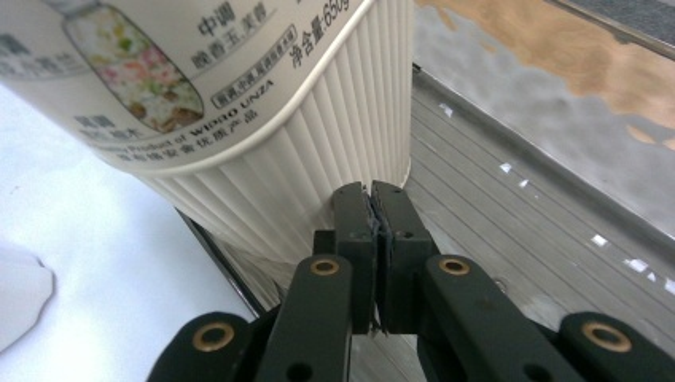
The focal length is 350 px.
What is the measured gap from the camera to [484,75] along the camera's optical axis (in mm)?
183

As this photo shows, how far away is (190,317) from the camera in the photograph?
16.9 centimetres

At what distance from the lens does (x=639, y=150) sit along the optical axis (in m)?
0.142

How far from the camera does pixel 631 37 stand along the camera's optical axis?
118mm

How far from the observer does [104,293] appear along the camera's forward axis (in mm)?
180

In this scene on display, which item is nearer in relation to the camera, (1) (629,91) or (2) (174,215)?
(1) (629,91)

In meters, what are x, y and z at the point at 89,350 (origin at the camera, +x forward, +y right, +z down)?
(0.168, -0.121, 0.079)

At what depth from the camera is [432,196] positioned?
180 millimetres

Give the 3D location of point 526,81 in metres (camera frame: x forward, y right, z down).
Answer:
(0.164, 0.090, -0.052)

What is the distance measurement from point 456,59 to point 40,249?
259 millimetres

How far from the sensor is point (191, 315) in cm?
17.0

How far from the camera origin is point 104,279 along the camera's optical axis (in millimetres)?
183

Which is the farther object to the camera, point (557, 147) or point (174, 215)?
point (174, 215)

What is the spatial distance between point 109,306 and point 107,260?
1.01 inches

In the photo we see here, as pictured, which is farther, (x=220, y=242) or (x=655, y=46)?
(x=220, y=242)

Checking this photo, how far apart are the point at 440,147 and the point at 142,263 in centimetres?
17.4

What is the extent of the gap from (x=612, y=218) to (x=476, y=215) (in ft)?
0.203

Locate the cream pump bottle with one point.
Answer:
(263, 159)

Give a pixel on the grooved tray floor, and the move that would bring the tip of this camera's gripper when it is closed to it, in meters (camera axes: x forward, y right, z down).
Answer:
(510,239), offset (0.053, 0.074, 0.017)
